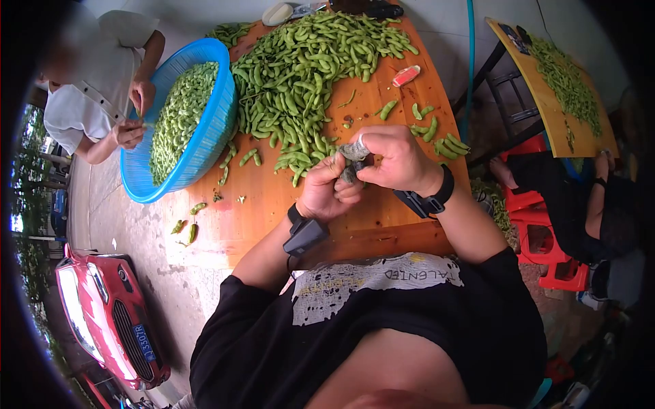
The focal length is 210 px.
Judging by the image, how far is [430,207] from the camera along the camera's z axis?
10.72 inches

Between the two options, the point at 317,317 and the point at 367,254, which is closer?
the point at 317,317

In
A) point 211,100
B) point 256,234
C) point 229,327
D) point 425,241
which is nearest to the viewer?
point 229,327

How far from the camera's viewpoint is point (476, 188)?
858 millimetres

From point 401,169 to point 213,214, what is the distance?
41.9 centimetres

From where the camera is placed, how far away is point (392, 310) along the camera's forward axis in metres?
0.204

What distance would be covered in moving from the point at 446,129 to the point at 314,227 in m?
0.328

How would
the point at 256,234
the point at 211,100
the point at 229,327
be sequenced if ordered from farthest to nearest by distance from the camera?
the point at 256,234, the point at 211,100, the point at 229,327

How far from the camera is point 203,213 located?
0.443 m

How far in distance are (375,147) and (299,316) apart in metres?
0.217

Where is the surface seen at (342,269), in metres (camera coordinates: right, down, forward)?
(0.013, 0.096, 0.289)

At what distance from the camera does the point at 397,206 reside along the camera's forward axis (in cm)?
37.6

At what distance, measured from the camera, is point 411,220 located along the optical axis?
0.371 m

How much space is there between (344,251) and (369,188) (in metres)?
0.126

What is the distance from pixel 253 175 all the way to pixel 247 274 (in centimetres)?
21.3

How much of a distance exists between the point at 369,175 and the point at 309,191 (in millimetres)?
88

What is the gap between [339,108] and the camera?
408mm

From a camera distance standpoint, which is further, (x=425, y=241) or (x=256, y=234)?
(x=256, y=234)

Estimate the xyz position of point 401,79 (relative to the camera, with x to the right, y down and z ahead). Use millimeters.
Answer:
(151, -271, 386)

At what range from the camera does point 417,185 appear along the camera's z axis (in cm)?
24.9

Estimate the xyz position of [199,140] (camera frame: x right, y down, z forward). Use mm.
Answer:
(-228, -105, 292)

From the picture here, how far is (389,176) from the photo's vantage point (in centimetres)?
25.0

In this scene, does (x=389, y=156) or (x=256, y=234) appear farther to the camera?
(x=256, y=234)
